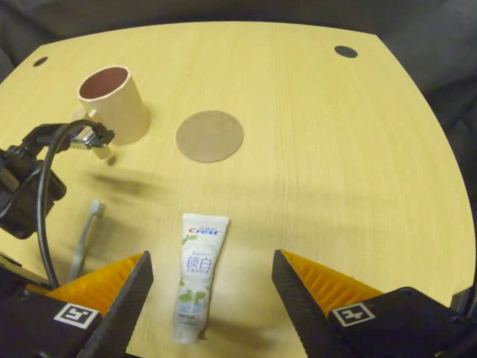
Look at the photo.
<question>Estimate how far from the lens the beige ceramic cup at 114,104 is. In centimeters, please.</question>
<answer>28.7 cm.</answer>
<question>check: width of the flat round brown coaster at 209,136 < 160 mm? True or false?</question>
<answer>True.</answer>
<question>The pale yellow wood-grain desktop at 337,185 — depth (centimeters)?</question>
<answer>27.9 cm.</answer>
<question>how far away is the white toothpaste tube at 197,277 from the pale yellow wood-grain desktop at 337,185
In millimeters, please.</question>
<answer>205 mm.</answer>
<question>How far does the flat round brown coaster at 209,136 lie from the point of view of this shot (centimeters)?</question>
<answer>34.2 cm.</answer>
